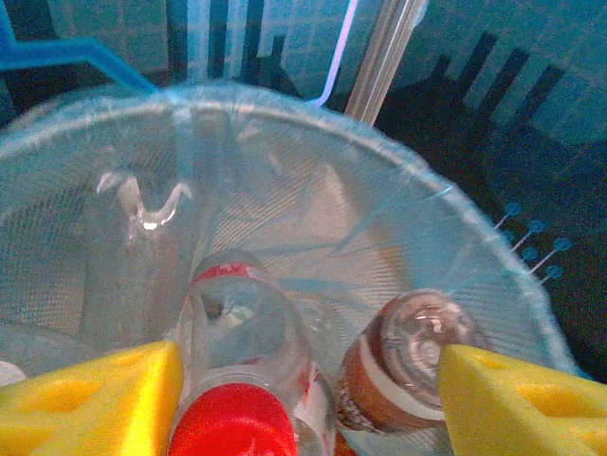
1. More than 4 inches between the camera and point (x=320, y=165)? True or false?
True.
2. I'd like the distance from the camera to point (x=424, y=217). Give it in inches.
Roughly 8.5 inches from the viewpoint.
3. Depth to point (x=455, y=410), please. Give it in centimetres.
That's 8.3 centimetres.
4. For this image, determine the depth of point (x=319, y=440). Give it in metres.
Around 0.177 metres.
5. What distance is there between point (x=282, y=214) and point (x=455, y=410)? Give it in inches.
Straight line: 7.5 inches.
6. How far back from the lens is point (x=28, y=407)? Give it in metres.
Its depth is about 0.063 metres.
